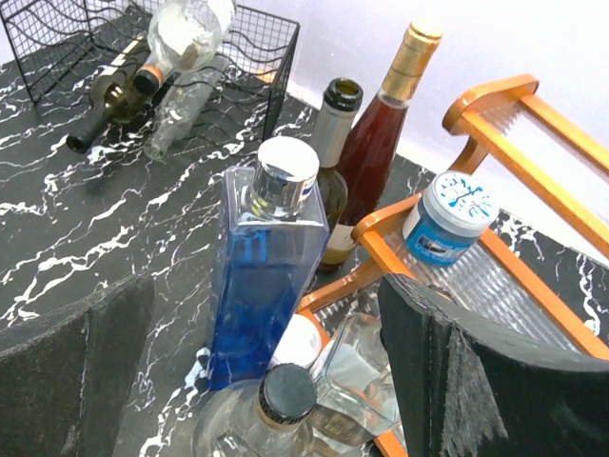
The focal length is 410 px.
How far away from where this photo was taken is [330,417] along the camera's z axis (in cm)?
30.2

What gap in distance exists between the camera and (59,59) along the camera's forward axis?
69.9cm

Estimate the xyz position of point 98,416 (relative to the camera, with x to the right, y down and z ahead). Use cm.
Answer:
(-5.3, 4.8, 10.2)

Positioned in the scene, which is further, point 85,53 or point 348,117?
point 85,53

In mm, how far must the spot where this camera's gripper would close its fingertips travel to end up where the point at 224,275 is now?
117

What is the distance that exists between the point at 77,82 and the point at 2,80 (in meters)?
0.109

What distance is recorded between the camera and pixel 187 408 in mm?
416

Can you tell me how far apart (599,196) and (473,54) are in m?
0.403

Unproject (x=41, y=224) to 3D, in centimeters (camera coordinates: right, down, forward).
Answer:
(-33.0, -0.5, 50.1)

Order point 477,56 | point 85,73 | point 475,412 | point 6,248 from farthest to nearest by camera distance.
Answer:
1. point 85,73
2. point 477,56
3. point 6,248
4. point 475,412

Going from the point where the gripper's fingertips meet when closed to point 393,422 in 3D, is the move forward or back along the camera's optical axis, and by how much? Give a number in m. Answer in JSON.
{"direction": "forward", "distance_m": 0.128}

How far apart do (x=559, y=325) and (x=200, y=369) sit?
0.365 meters

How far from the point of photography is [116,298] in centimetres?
11.3

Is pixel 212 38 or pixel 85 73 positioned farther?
pixel 85 73

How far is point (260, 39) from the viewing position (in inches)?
30.47

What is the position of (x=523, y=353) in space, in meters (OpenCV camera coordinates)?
(0.040, 0.023, 0.075)

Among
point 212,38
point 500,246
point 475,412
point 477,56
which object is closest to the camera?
point 475,412

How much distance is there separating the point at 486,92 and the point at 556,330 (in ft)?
0.785

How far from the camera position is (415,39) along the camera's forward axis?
335 mm

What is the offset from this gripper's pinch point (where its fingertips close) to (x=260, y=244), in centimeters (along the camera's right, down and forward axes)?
(-1.2, -1.0, 9.1)

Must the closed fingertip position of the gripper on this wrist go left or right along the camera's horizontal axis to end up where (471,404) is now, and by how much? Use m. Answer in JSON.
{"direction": "right", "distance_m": 0.046}

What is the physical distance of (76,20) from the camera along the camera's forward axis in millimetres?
748

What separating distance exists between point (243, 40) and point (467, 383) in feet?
2.684

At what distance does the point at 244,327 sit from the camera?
0.314 meters

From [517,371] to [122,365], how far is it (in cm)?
10.2

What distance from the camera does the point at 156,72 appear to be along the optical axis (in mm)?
470

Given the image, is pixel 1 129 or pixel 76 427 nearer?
pixel 76 427
